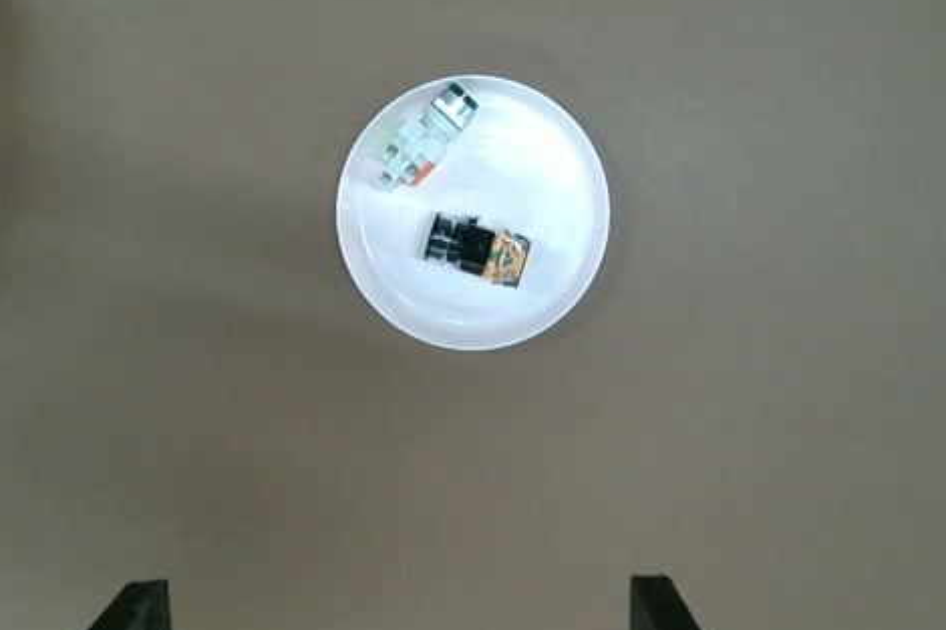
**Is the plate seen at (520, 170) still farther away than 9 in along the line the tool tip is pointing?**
yes

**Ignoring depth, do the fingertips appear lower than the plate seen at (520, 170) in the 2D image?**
yes

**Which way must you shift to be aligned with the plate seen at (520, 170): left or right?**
right

